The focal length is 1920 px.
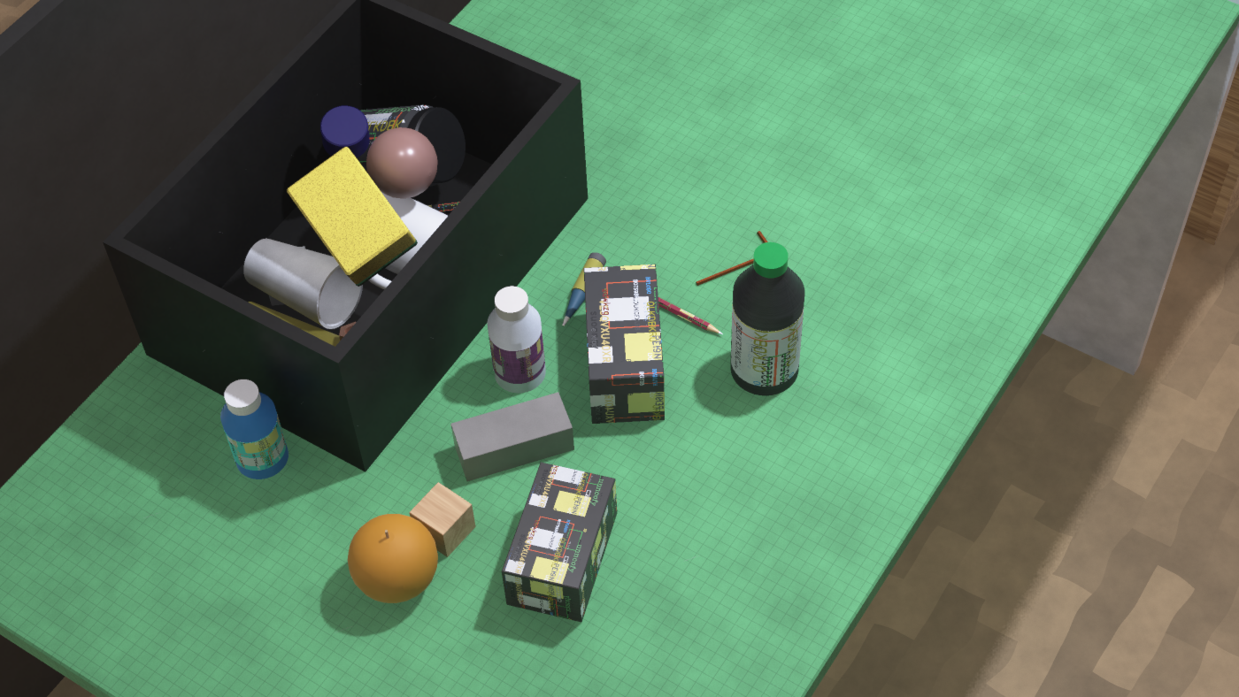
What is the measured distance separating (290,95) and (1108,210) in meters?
0.811

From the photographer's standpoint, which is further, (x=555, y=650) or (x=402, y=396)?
(x=402, y=396)

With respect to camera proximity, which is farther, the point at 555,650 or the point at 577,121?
the point at 577,121

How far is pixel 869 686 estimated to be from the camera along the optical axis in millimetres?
2351

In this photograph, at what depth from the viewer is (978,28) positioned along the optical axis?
2061 millimetres

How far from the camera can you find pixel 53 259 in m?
2.008

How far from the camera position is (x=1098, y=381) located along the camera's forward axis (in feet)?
8.565

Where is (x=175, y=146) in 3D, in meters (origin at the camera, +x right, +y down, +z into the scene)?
(-0.488, -0.222, 2.108)

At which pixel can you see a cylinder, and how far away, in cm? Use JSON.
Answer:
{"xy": [345, 130], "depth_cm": 183.8}

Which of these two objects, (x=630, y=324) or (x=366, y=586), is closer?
(x=366, y=586)

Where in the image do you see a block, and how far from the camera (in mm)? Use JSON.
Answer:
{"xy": [512, 436], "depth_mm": 1722}

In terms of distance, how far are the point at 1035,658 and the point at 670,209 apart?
828mm

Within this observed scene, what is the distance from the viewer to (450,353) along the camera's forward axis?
1.799 meters

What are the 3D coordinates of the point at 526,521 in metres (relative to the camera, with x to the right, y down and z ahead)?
(-0.080, 0.148, 1.642)

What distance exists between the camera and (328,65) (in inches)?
73.86

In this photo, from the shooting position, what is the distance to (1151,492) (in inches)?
98.61

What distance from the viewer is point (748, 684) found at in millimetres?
1611

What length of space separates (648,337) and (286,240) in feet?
1.337

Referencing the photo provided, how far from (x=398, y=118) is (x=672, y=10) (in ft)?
1.273
